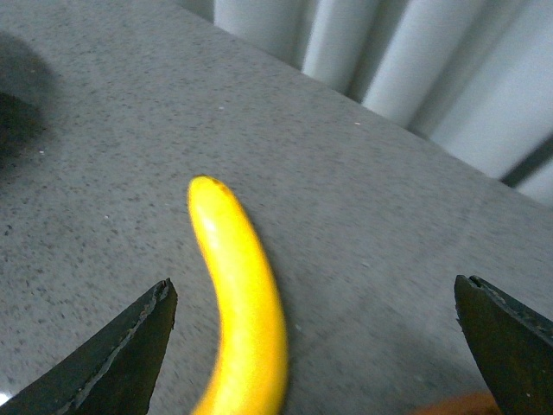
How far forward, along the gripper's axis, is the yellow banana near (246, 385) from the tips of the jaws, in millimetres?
28 millimetres.
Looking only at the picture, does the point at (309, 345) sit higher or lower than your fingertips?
Lower.
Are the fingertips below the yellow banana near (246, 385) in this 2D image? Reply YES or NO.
NO.
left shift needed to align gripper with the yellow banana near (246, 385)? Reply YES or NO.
YES.
